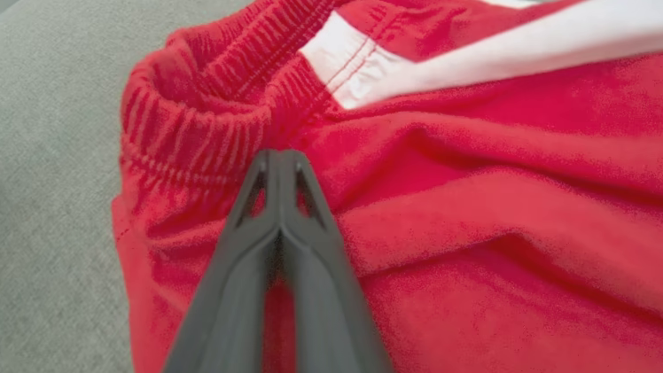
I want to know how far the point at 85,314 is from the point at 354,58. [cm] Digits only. 12.7
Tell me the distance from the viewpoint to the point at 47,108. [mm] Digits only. 224
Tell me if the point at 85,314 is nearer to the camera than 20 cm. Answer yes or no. Yes
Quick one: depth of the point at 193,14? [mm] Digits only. 248
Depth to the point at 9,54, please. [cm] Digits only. 28.1
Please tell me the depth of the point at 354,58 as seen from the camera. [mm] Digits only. 134
